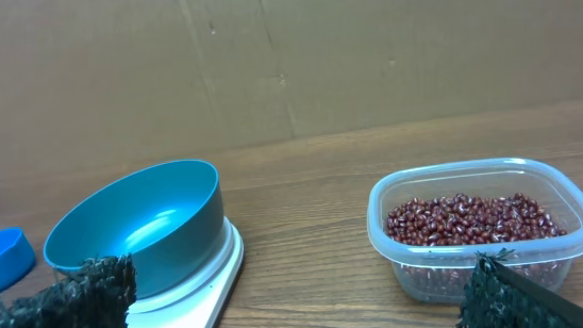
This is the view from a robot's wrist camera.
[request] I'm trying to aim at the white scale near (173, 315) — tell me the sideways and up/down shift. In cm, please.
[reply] Left 11.7 cm, then down 19.1 cm.
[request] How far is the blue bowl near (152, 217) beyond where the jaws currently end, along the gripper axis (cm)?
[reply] Roughly 26.7 cm.
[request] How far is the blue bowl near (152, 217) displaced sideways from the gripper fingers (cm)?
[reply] Left 18.4 cm.
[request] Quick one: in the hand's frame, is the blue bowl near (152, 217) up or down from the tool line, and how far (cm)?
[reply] Down 17.5 cm.
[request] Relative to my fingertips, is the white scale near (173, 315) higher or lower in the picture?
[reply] Lower.
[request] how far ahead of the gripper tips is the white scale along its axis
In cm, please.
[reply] Roughly 14.3 cm.
